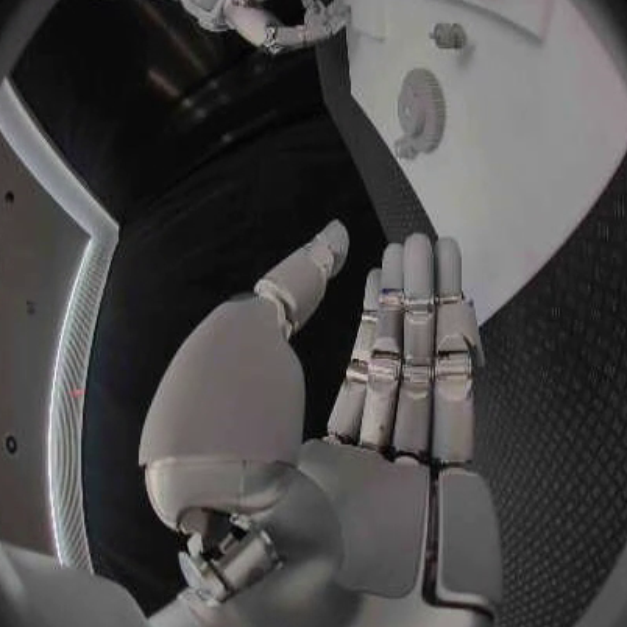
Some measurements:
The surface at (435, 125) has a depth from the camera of 4.9 in.
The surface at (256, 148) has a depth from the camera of 45.1 in.
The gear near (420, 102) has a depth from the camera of 4.9 in.
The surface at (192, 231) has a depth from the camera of 40.7 in.
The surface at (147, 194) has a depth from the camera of 47.0 in.
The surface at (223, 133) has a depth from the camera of 42.5 in.
